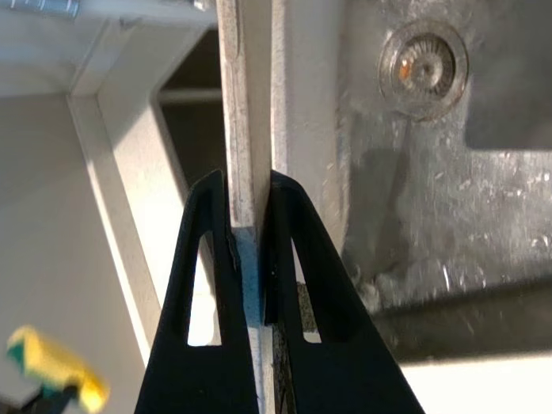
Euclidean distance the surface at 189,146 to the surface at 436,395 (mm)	436
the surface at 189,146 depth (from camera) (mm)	696
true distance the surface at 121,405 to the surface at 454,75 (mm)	613
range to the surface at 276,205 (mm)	116
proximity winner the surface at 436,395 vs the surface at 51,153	surface at 436,395
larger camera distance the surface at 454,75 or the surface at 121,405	surface at 121,405
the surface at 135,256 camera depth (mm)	769
